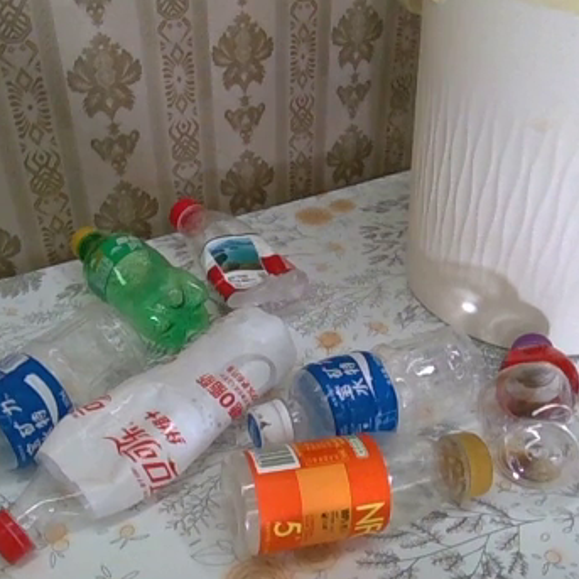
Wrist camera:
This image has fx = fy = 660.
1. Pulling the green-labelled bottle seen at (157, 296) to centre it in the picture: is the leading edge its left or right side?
right
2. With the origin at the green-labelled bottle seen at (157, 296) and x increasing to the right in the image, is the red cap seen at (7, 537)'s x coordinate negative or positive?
negative
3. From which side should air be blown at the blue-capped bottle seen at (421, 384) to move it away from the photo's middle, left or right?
left
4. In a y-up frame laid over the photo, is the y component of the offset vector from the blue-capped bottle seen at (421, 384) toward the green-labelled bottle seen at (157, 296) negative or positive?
positive
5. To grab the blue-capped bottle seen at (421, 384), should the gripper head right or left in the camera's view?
right
